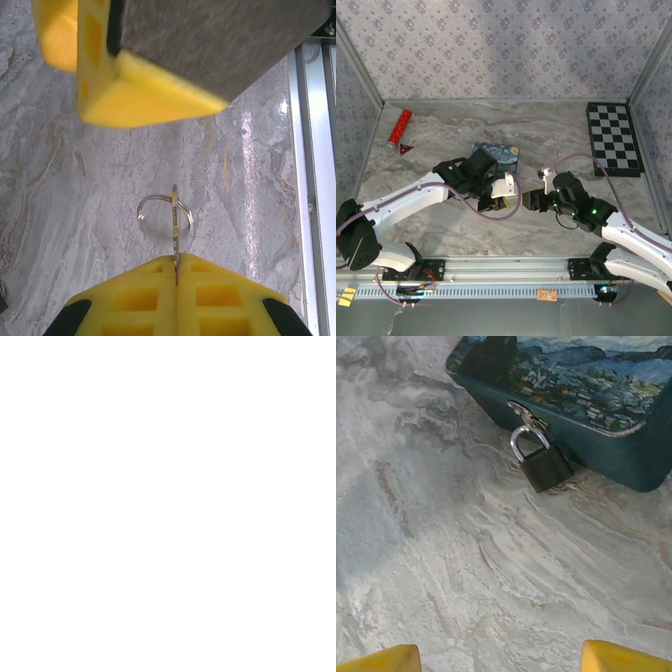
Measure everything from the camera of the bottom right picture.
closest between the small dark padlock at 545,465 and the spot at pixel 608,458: spot at pixel 608,458
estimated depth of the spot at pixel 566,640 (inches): 9
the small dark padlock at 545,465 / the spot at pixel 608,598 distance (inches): 4
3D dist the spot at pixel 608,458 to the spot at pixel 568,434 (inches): 1
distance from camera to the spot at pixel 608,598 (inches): 9
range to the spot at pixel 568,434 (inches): 9
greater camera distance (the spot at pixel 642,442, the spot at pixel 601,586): spot at pixel 601,586
